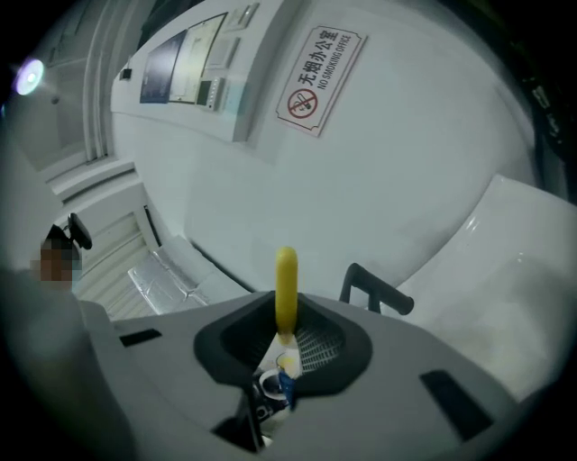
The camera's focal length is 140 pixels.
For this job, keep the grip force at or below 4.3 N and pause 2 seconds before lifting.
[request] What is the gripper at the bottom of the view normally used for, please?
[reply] Grasping and holding objects
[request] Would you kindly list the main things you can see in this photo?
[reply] Gripper, yellow rounded stick, wall sign, glossy white curved surface, black bar, silver package, person, wall panel
[request] I'd like the distance from the camera to the spot near (286, 284).
[reply] Approx. 8.6 centimetres.
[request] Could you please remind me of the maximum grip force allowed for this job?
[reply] 4.3 N
[request] Find the depth of the spot at pixel (290, 139).
[reply] Approx. 27.0 centimetres.
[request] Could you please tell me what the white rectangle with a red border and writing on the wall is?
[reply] It is a no-smoking sign in Chinese and English.
[request] need distance the spot near (286, 284) to the spot at pixel (363, 120)
[reply] Approx. 29.6 centimetres.
